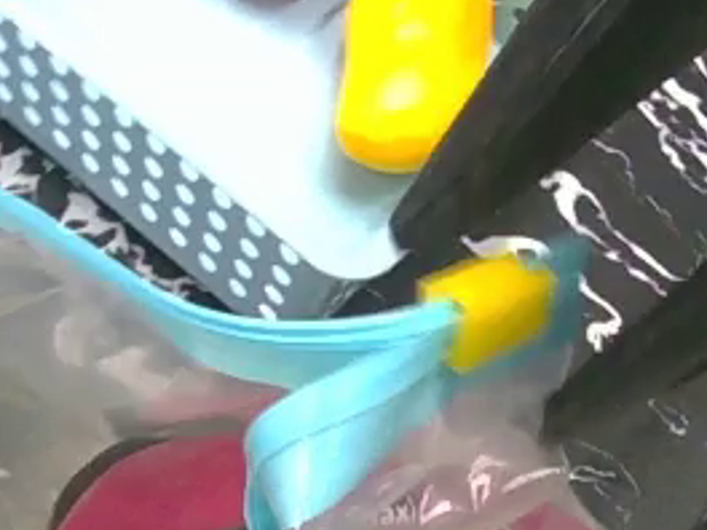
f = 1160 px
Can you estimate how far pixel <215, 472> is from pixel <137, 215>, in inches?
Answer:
11.4 in
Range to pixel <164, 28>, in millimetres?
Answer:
508 mm
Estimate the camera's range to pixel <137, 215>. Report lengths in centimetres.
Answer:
44.3 cm
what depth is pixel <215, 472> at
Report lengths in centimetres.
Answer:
16.5 cm
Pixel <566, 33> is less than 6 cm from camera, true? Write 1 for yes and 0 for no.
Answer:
0
